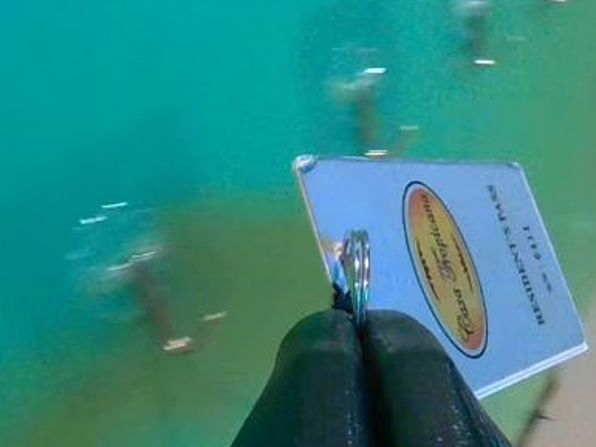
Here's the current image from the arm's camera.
What's the extra depth of the surface at (534, 214) beyond the surface at (409, 172)?
Options: 0.029 meters | 0.018 meters
Answer:
0.029 meters
How far away from the viewer does the surface at (403, 189) sit?
Options: 0.380 meters | 0.232 meters | 0.623 meters | 0.142 meters
Answer:
0.142 meters
So how far away from us is the surface at (328, 418) in this picture?
Options: 0.142 meters | 0.678 meters | 0.310 meters | 0.065 meters
Answer:
0.065 meters
From the camera, how far is the surface at (556, 320)?
Options: 0.108 meters | 0.162 meters | 0.363 meters | 0.242 meters
Answer:
0.162 meters
